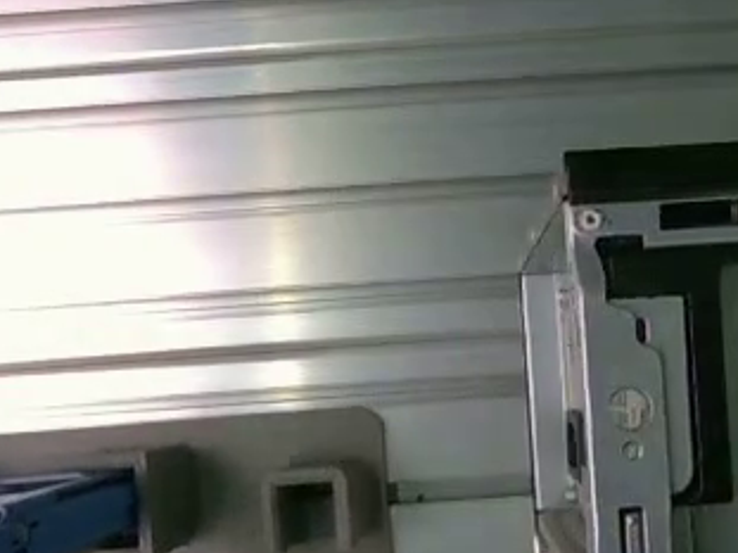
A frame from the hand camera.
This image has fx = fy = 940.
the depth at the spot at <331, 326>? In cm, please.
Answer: 37.7 cm
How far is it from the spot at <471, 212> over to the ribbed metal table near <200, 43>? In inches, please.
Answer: 5.1 in
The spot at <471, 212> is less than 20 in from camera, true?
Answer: yes
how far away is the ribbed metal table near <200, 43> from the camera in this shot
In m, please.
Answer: 0.395 m
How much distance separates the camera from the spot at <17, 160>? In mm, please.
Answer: 398 mm
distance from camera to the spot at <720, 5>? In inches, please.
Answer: 14.7 in
